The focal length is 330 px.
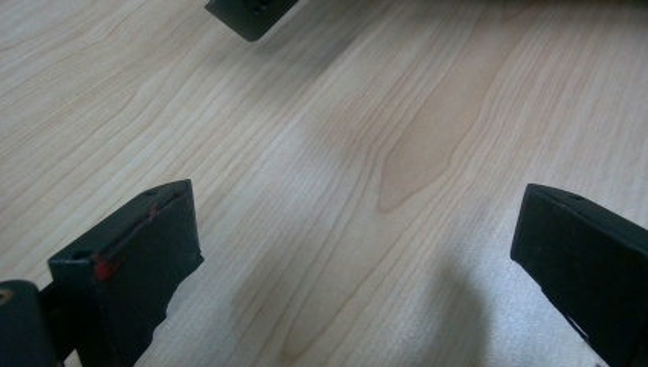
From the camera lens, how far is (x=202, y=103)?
0.15 m

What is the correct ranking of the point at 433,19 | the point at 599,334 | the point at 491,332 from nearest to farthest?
1. the point at 599,334
2. the point at 491,332
3. the point at 433,19

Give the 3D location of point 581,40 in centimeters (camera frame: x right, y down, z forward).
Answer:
(12.6, -7.0, 16.1)

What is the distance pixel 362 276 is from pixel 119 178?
0.348 ft

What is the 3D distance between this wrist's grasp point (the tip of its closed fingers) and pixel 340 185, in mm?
18

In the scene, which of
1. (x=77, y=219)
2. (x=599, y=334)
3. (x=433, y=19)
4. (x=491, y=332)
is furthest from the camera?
(x=433, y=19)

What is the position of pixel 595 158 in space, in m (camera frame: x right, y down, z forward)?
(0.107, -0.010, 0.130)

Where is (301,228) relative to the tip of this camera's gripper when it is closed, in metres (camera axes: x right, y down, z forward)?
(-0.018, 0.009, 0.008)

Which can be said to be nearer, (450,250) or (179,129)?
(450,250)

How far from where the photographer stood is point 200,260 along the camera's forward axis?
9.5 cm

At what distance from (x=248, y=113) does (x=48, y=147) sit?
0.296 ft

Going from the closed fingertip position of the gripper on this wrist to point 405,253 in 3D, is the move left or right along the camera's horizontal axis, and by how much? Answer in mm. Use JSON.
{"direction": "right", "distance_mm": 19}

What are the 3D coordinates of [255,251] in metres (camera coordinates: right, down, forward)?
(-0.024, 0.024, 0.118)

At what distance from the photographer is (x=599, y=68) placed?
15.2cm

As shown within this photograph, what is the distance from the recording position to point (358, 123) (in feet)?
0.47

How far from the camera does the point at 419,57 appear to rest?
16.1 centimetres

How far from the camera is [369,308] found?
0.352 feet

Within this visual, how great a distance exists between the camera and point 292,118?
0.15 m

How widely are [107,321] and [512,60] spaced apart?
182mm

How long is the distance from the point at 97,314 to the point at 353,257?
77mm

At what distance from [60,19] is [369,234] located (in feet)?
0.72

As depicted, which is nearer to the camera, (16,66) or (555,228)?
(555,228)

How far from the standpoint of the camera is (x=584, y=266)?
7.0cm

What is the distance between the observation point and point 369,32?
172mm

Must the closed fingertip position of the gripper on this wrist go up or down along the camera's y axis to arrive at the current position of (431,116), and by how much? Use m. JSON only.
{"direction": "up", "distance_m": 0.036}

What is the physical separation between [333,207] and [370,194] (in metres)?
0.01

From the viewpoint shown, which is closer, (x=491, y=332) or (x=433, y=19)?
(x=491, y=332)
